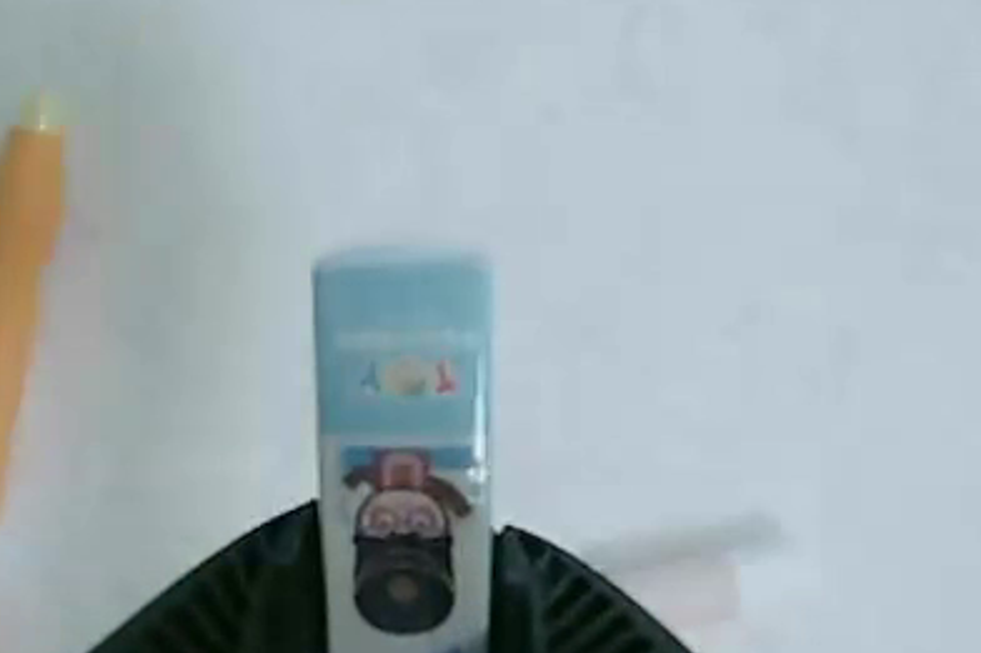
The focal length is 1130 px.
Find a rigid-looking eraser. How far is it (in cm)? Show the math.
Position in the image: (404, 406)
Edge pixels: (321, 547), (491, 547)
Size in the image = 491 − 321 = 170 px
Physical size ≈ 1.9 cm
Depth = focal length × physical size ÷ size in the image = 1130 × 1.9 ÷ 170 = 12.6 cm
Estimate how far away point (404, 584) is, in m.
0.126
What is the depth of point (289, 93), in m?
0.195
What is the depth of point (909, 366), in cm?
21.3
